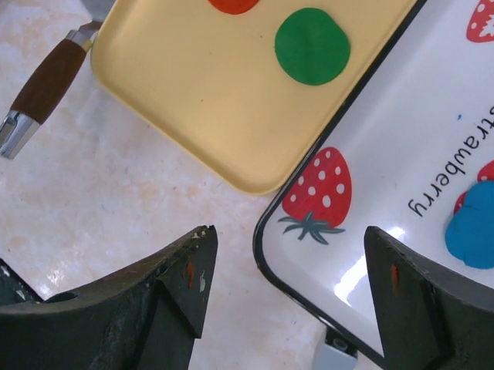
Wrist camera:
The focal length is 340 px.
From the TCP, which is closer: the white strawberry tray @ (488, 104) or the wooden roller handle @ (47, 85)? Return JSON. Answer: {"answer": "white strawberry tray"}
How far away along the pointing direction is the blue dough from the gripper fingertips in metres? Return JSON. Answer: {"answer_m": 0.067}
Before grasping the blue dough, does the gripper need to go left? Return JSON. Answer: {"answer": false}
